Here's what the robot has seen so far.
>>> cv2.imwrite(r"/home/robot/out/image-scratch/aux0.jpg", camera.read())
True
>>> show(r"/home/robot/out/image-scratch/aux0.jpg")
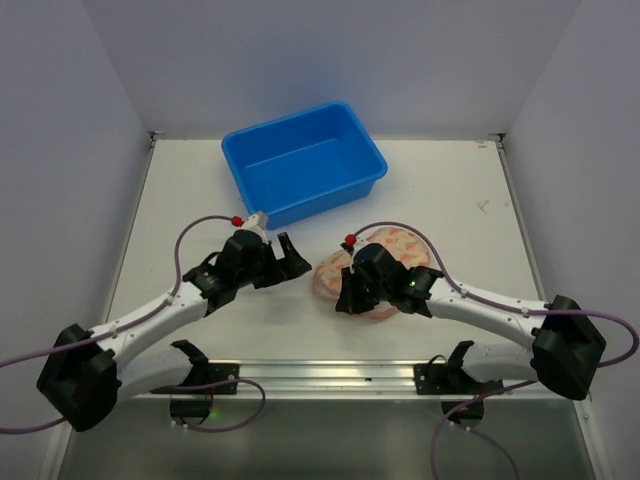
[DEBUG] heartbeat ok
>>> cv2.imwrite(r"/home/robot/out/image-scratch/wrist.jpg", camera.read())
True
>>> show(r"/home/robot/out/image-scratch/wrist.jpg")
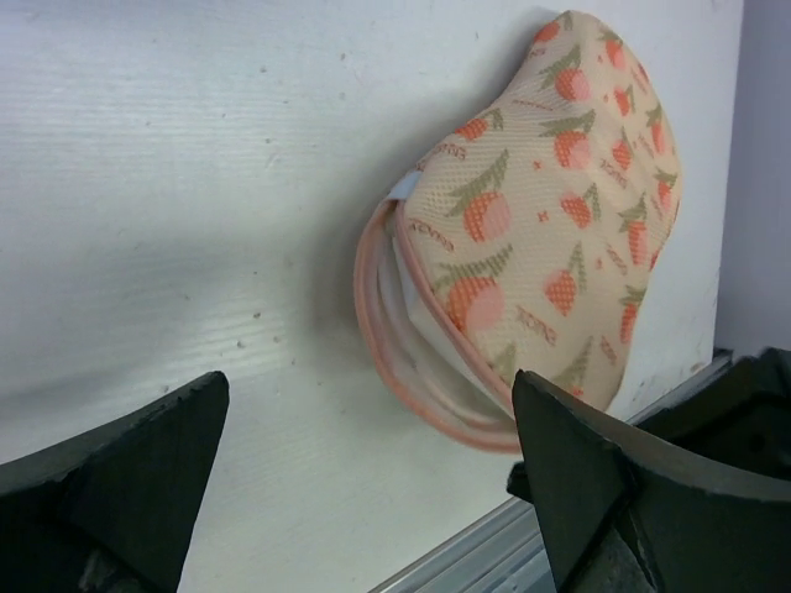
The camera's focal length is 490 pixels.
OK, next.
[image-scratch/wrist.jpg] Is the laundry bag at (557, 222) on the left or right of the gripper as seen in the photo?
Right, no doubt.

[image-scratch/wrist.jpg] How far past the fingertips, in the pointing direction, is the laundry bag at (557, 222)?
Approx. 111 millimeters.

